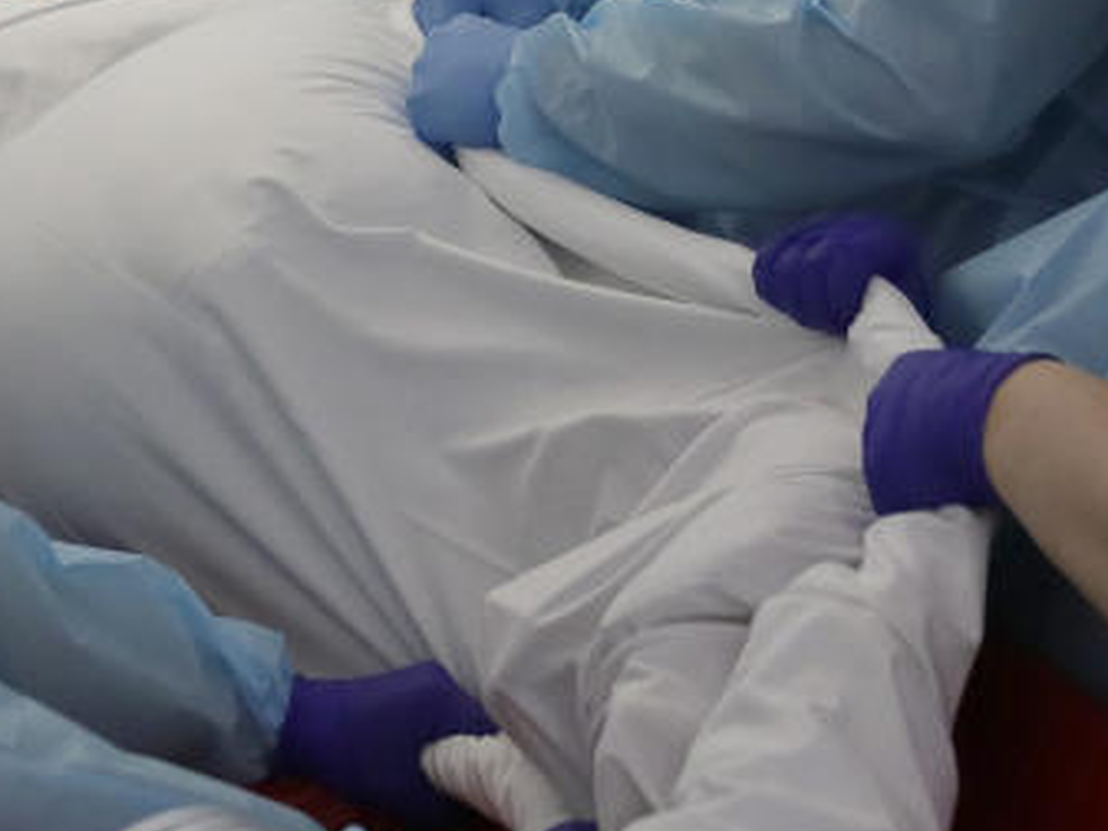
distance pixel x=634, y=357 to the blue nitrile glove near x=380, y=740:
0.2 m.
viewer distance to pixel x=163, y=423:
1.7 m.
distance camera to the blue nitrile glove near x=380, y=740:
1.5 m.
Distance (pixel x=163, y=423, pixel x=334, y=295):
0.1 m.
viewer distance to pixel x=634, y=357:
1.6 m.
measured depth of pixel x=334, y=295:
1.7 m.
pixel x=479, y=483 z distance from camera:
1.6 m.
